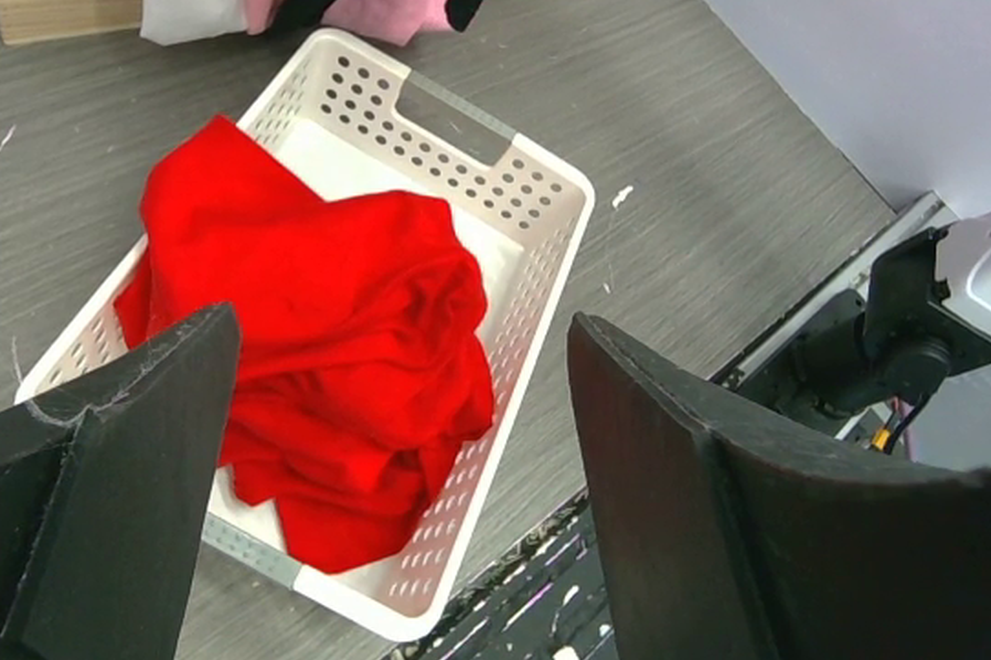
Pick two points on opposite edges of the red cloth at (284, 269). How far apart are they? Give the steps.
Actual size ≈ 22.3 cm
Opposite edges: (190, 139), (441, 486)
Size in pixels = √((441 - 190)² + (486 - 139)²) = 428 px
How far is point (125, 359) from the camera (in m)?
0.11
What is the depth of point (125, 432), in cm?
9.1
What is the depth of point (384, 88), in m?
0.47
